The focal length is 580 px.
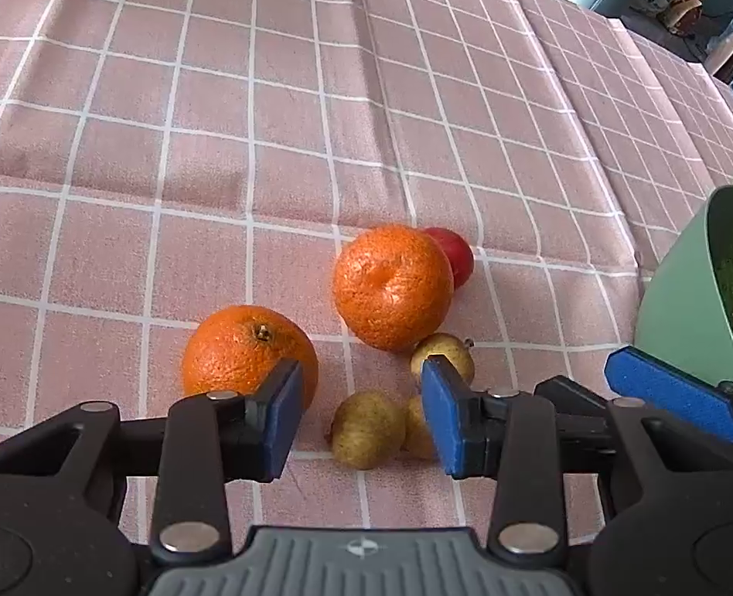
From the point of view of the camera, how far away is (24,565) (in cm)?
5.2

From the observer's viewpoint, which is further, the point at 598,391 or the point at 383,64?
the point at 383,64

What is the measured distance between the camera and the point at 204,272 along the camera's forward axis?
210 mm

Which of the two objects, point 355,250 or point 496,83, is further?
point 496,83

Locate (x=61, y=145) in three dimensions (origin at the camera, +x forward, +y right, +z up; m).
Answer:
(0.205, -0.124, 0.059)

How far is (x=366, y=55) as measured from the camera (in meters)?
0.311

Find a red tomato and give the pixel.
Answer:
(455, 254)

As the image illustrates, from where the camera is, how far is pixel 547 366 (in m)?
0.258

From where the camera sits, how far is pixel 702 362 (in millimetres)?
215

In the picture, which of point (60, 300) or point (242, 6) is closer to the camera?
point (60, 300)

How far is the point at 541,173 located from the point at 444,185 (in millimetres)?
83

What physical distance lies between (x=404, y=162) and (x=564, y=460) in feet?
0.696

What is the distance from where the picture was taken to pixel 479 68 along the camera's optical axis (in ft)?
1.185

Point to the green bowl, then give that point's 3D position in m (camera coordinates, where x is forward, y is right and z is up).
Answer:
(706, 289), at (0.216, 0.144, 0.000)

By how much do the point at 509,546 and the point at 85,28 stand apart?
28.7cm

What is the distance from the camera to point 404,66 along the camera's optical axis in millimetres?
326

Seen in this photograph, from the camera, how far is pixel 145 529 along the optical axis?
0.160 meters

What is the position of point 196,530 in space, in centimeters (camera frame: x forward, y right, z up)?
(6.4, -2.0, -2.8)

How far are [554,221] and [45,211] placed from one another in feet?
0.840
